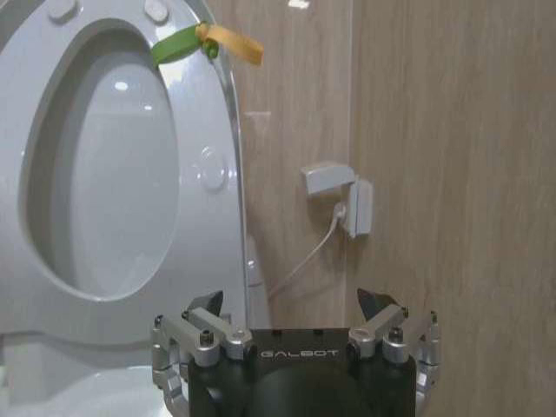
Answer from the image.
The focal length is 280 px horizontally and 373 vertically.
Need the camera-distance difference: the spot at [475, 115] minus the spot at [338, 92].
-406 mm.
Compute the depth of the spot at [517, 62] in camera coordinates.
308 mm.
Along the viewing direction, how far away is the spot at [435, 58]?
434 mm.
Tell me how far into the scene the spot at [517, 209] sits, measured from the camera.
310 mm.
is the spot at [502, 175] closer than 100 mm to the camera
No.
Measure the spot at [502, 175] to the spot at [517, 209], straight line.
34 mm.
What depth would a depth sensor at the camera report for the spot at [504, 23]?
322 mm.
